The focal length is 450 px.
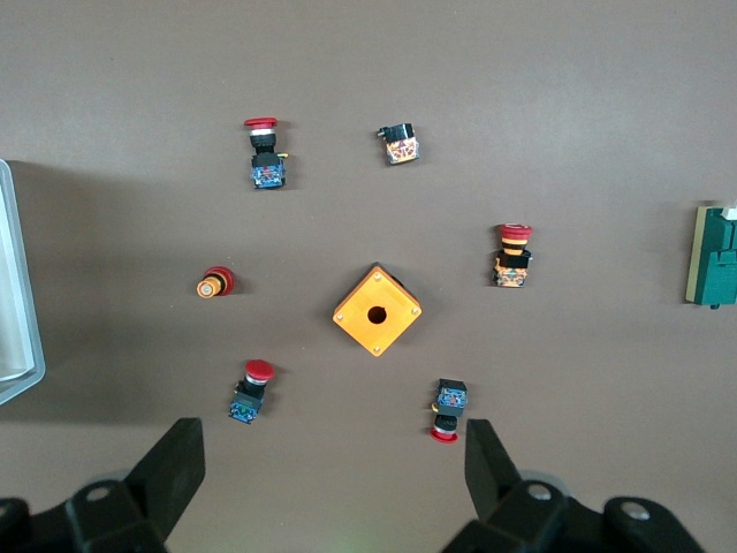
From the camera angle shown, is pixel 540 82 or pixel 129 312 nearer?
pixel 540 82

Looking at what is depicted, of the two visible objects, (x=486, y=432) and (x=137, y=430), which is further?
(x=137, y=430)

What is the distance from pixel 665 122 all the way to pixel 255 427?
647 millimetres

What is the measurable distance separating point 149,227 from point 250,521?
1.447 feet

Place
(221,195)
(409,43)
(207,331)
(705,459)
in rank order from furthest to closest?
1. (705,459)
2. (207,331)
3. (221,195)
4. (409,43)

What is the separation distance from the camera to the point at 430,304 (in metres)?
0.575

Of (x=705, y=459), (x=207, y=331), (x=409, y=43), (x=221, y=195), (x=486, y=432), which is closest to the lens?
(x=486, y=432)

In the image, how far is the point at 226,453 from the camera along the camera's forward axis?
624 millimetres

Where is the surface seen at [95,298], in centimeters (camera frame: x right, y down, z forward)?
(-35.8, 2.3, 57.3)

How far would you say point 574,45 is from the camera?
0.505 m

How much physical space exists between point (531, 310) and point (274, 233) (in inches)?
13.45

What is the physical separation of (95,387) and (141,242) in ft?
0.710

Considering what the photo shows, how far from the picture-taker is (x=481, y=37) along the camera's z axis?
19.81 inches

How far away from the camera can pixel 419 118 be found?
52.3 centimetres

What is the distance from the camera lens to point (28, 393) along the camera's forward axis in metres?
0.603

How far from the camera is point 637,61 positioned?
509 millimetres

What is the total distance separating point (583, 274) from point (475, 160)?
20.2 centimetres

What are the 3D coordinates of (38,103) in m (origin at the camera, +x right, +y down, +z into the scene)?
(-0.391, -0.209, 0.519)

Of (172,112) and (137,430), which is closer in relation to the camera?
(172,112)

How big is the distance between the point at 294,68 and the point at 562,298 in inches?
17.04

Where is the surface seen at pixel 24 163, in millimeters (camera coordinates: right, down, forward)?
(-419, -143, 534)

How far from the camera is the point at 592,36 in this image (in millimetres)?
503

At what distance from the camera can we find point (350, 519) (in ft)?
2.127
